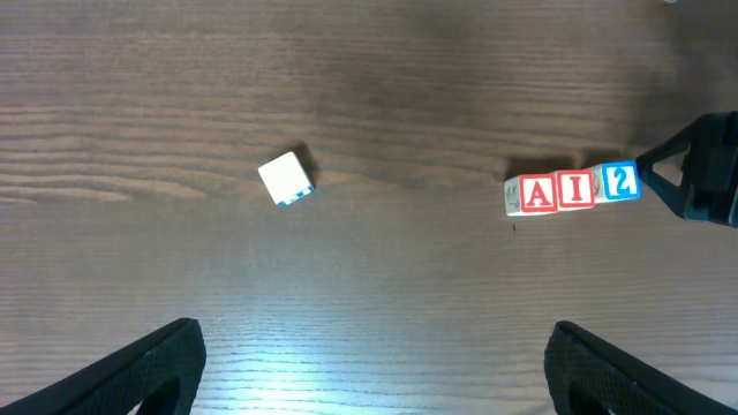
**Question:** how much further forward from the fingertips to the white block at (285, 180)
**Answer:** Around 19.0 centimetres

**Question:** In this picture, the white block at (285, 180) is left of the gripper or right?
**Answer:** Left

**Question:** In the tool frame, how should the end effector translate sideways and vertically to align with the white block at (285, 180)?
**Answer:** 6.4 centimetres left, then 3.3 centimetres down

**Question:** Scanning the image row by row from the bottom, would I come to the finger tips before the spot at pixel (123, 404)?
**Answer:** No

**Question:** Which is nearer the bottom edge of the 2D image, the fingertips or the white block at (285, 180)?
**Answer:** The fingertips

